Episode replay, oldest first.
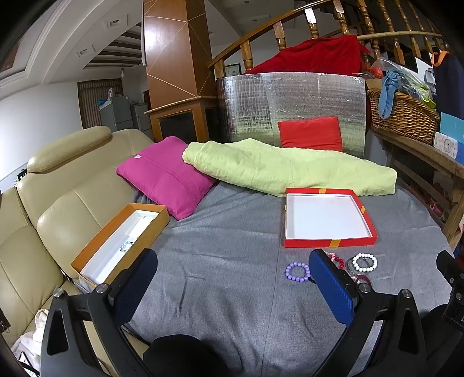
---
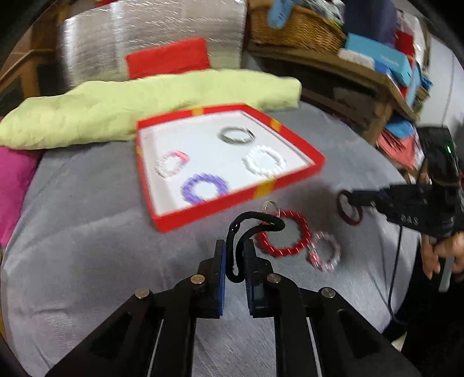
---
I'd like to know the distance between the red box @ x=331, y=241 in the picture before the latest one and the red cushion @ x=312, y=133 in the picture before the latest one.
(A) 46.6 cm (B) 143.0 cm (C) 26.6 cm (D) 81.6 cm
D

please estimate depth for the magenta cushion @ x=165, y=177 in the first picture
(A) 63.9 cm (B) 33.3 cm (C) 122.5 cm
A

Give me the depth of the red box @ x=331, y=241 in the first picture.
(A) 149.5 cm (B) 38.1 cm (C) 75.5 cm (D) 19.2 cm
B

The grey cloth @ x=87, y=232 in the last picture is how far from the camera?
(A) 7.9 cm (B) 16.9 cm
B

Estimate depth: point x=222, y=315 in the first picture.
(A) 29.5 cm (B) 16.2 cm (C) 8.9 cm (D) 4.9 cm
A

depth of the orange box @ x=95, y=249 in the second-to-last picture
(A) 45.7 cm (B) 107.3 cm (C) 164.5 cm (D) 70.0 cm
A

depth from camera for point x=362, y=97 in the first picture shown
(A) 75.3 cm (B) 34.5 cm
A

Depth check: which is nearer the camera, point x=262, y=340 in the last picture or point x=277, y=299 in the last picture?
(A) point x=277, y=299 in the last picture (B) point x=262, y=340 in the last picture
A

